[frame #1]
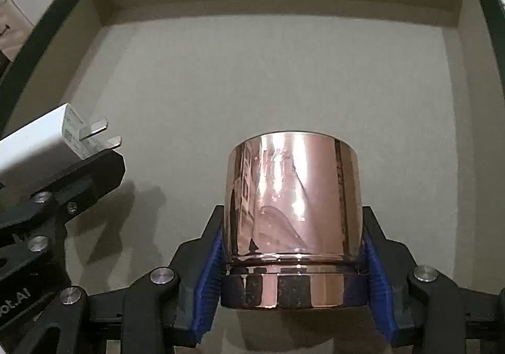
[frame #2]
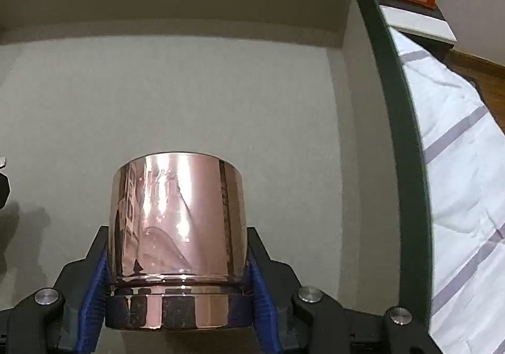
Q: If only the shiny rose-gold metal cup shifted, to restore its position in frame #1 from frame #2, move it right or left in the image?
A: right
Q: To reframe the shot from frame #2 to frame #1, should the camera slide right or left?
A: left
